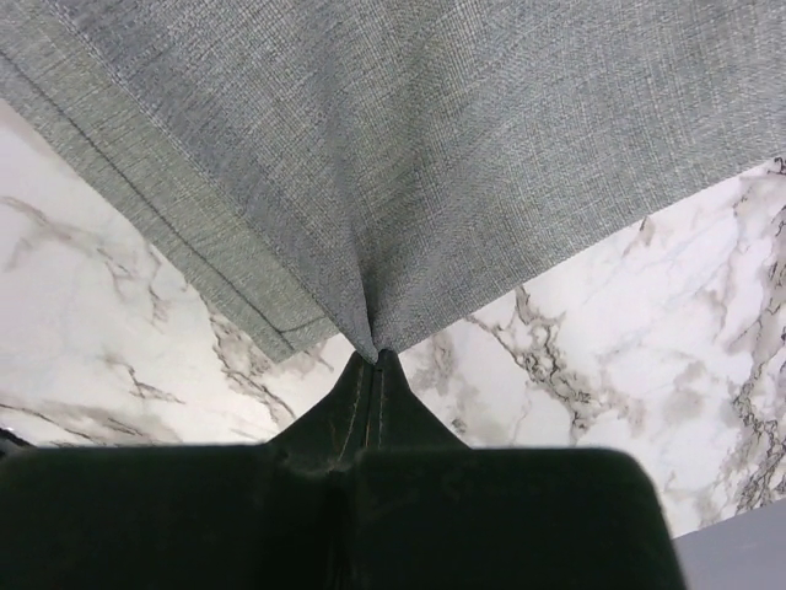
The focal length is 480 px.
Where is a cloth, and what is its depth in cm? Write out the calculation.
Position in the image: (361, 166)
Opposite edges: (89, 180), (719, 180)
Apparent size = 719 − 89 = 630 px
True size ≈ 19.3 cm
Depth = focal length × true size / apparent size = 480 × 19.3 / 630 = 14.7 cm
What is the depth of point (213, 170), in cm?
13.8
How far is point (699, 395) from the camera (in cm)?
23.3
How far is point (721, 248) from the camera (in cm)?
18.4
